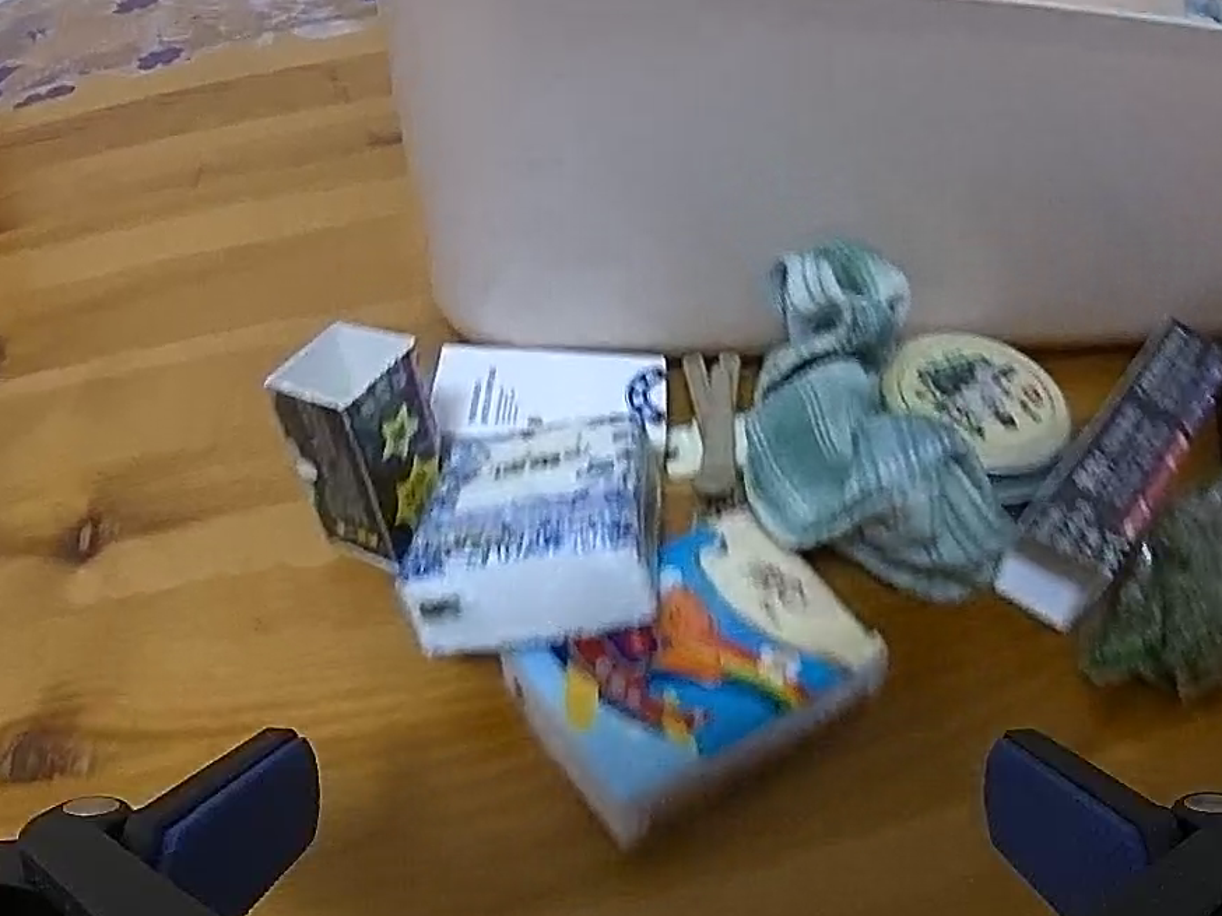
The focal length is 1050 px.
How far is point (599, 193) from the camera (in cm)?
23.6
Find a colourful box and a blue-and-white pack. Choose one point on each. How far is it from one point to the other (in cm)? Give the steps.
Colourful box: at (698, 667), depth ≈ 20.1 cm
Blue-and-white pack: at (537, 541), depth ≈ 19.3 cm
Difference across the image ≈ 3.9 cm
Depth difference = 20.1 - 19.3 = 0.8 cm
Straight-line distance = sqrt(difference across the image^2 + depth difference^2) = sqrt(3.9^2 + 0.8^2) = 4.0 cm
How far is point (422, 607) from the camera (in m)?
0.195
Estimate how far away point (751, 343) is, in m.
0.279
